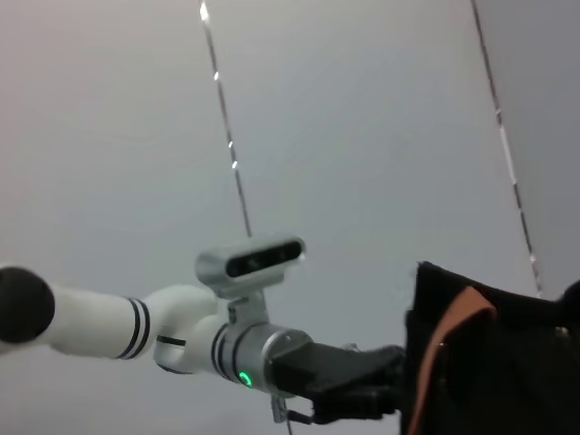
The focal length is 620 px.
How far is the spot at 425,67 away from the spot at 58,29?
a) 21.5 cm b) 53.7 cm c) 34.0 cm d) 84.9 cm
b
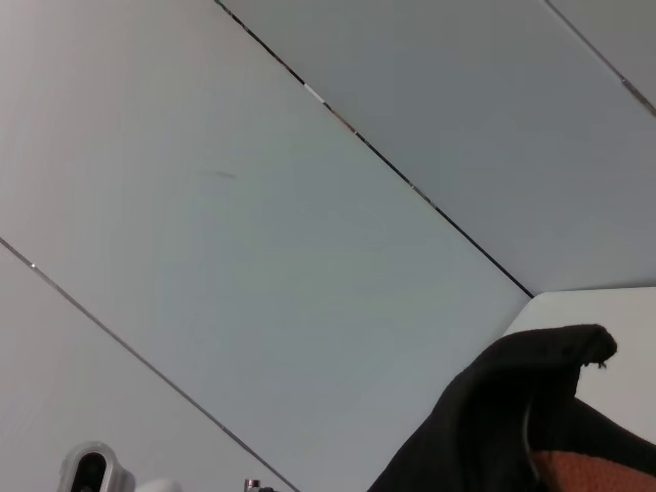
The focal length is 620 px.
How far is the spot at 315,309 away from the spot at 414,32?
a) 12.7 cm b) 7.3 cm c) 38.4 cm d) 22.1 cm
c
